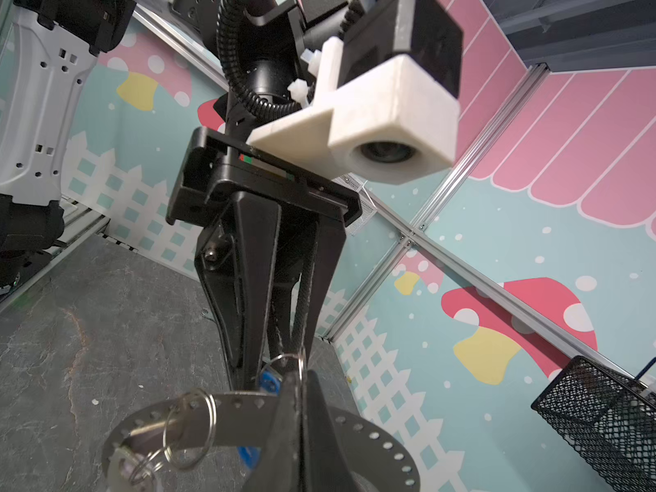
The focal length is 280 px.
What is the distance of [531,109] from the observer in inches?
30.89

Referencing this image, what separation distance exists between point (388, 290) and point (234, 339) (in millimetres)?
788

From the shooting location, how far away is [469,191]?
0.82m

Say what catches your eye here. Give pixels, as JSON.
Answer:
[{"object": "keyring", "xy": [212, 422]}, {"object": "lilac-tagged key", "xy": [127, 465]}]

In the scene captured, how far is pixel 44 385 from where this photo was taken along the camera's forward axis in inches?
12.14

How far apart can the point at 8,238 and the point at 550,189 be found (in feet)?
3.12

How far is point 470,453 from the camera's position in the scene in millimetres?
549

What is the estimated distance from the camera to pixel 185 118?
0.59 metres

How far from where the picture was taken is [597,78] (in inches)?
27.04

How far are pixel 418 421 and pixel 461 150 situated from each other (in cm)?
68.3

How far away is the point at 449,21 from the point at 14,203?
45.9 cm

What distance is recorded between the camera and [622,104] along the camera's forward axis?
62.4 cm

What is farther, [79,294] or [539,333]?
[539,333]

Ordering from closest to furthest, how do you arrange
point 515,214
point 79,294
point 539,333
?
point 79,294
point 539,333
point 515,214

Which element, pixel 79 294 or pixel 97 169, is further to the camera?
pixel 97 169

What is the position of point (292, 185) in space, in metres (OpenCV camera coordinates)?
(-0.019, -0.030, 0.141)

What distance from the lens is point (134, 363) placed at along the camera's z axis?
1.331 feet

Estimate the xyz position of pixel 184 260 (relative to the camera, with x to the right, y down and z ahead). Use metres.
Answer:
(-0.392, 0.035, 0.714)
